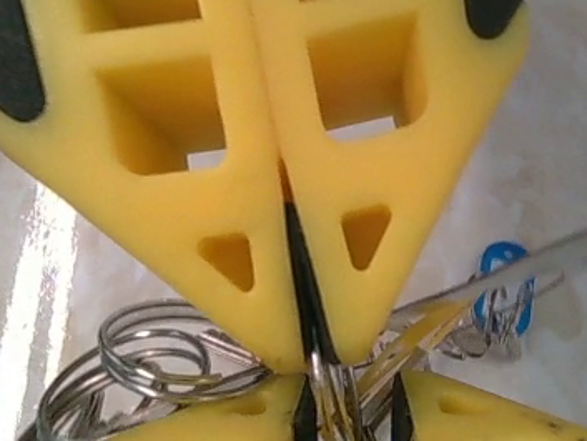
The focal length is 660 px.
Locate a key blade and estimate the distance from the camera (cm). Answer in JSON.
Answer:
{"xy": [577, 245], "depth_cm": 27.0}

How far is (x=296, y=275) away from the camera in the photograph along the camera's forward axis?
0.065m

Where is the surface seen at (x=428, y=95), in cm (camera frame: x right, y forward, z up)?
(1.3, 5.9, 1.2)

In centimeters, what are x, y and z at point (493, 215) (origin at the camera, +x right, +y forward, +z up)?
(8.6, 27.7, 0.2)

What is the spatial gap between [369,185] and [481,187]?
232 millimetres

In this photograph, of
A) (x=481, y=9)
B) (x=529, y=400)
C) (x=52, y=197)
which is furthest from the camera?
(x=52, y=197)

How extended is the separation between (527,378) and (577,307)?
0.037 meters

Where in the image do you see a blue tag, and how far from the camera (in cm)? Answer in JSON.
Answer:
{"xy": [499, 250], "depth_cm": 27.0}

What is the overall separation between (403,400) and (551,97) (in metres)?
0.251

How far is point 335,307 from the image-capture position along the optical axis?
0.065 metres

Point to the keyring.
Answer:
(353, 426)

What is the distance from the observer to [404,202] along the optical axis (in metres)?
0.062

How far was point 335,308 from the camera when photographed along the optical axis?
0.065 meters

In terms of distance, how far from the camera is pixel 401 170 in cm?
6.1

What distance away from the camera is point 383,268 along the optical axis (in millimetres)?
64

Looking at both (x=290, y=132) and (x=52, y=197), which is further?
(x=52, y=197)

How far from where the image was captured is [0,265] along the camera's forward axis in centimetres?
27.6

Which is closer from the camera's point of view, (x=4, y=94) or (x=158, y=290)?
(x=4, y=94)

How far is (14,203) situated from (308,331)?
0.810 ft

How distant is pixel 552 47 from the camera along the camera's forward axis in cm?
30.2
